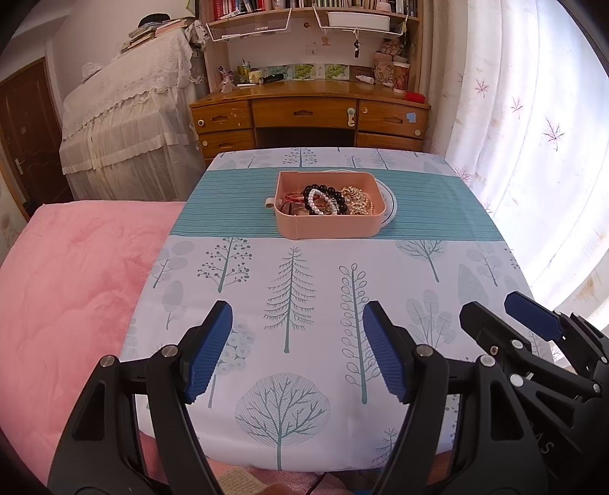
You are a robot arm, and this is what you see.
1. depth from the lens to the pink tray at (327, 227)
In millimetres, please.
354
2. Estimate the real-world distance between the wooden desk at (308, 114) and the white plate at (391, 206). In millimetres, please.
764
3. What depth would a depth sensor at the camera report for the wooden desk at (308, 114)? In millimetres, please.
974
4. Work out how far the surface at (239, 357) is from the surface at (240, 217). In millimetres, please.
253
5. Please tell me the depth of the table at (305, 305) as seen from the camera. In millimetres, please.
293
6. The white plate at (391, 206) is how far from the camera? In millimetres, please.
422
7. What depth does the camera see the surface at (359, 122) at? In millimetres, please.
959
